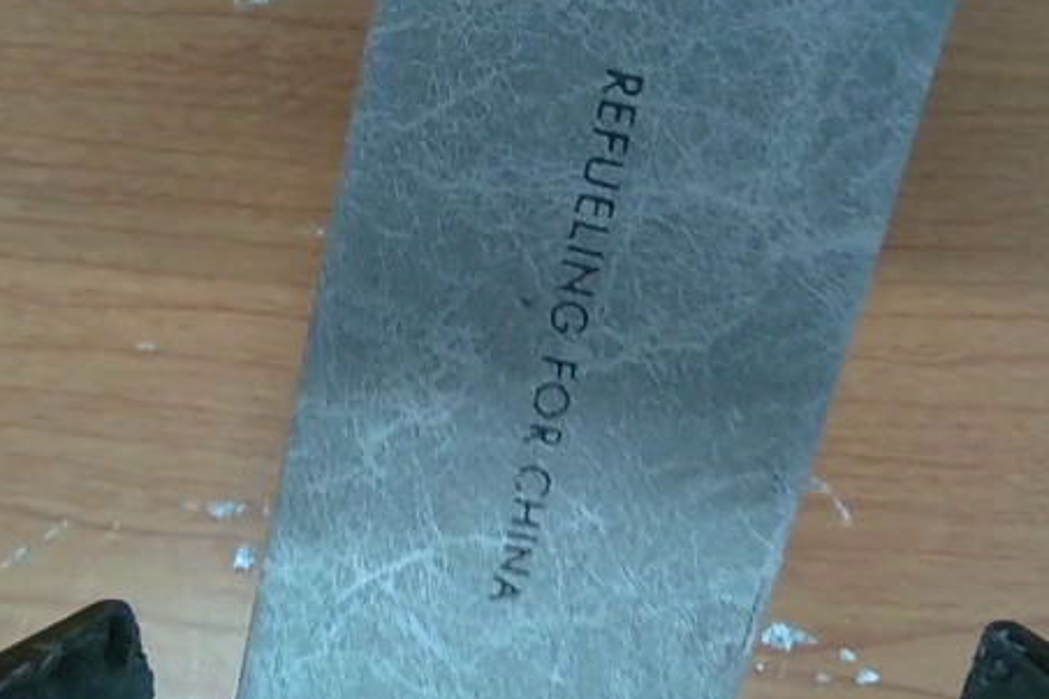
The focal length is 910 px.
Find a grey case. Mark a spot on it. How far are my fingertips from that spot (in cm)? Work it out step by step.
Where the fingertips would meet: pixel (562, 649), depth ≈ 9.6 cm
Grey case: pixel (665, 15), depth ≈ 10.2 cm
Forward = object depth − fingertip depth = 10.2 − 9.6 = 0.6 cm
Right of the fingertips ≈ 1.2 cm
Down from the fingertips ≈ -6.9 cm
Total distance = √(forward² + right² + down²) = √(0.6² + 1.2² + (-6.9)²) = 7.0 cm
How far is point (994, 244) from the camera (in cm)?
14.3
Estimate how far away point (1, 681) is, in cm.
7.4
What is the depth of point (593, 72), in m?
0.10
